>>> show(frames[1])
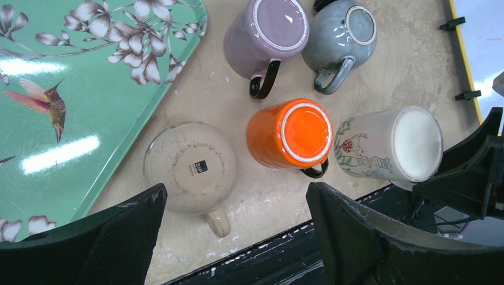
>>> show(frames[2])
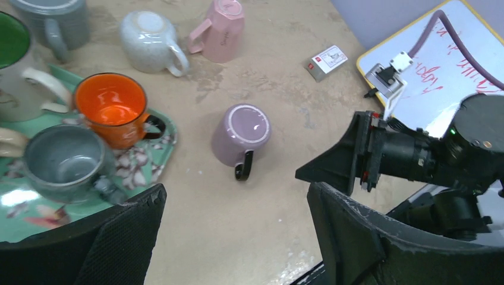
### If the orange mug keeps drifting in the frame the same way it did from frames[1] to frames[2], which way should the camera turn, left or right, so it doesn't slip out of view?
left

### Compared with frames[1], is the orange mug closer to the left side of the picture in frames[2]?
yes

